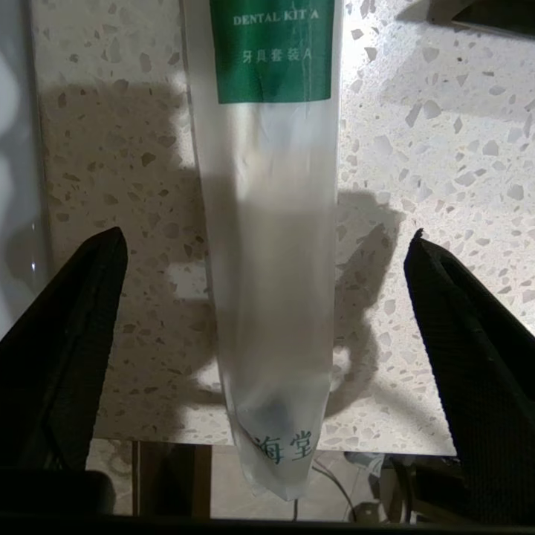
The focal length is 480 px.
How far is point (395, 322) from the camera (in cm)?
15.7
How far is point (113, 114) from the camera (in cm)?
12.5
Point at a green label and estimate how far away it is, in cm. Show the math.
Location: (271, 32)
Edges: (215, 52), (331, 52)
Apparent size = 331 - 215 = 116 px
Real size ≈ 2.6 cm
Depth = focal length · real size / apparent size = 480 · 2.6 / 116 = 10.8 cm
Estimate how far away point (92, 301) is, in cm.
10.0
